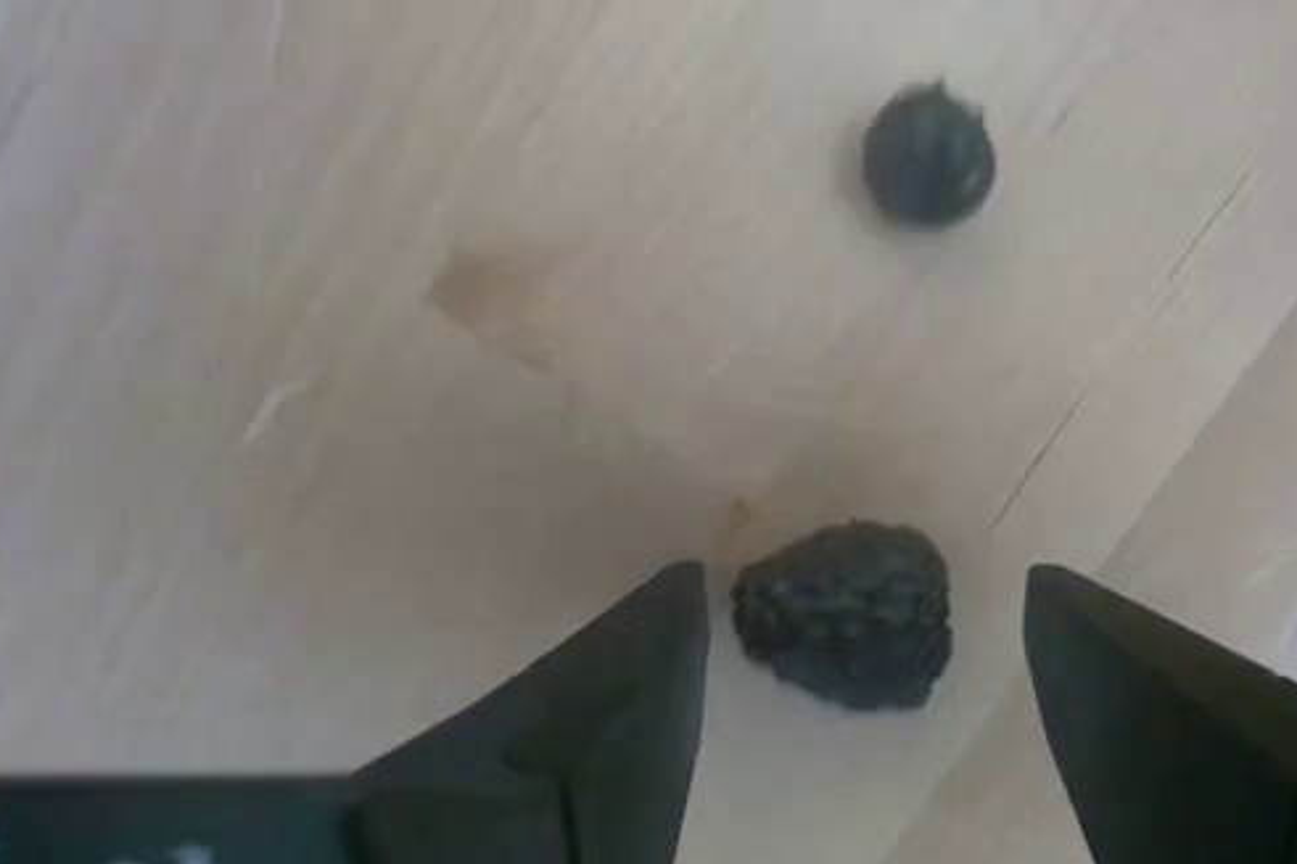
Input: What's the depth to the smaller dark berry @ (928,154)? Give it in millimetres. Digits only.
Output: 102
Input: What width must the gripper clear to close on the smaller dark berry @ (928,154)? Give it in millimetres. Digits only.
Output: 17
